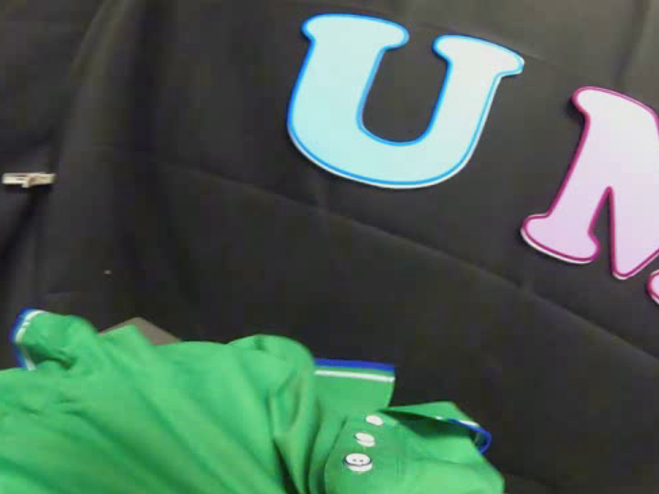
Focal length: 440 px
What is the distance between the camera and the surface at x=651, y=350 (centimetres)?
53.9 centimetres
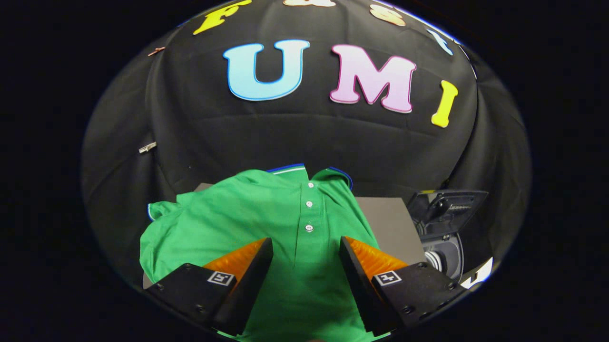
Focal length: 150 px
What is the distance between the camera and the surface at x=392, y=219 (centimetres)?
19.7 centimetres
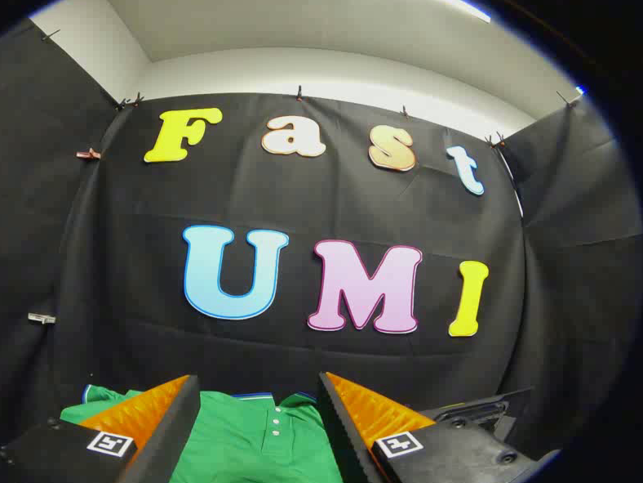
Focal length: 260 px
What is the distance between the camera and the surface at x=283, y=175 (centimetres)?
89.8 centimetres
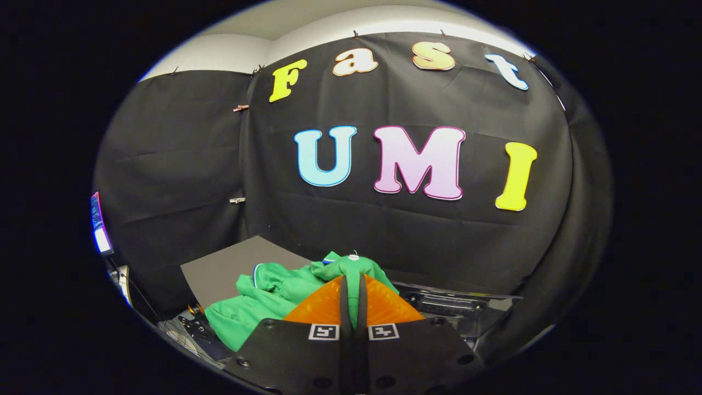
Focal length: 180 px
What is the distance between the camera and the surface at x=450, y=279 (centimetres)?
70.5 centimetres
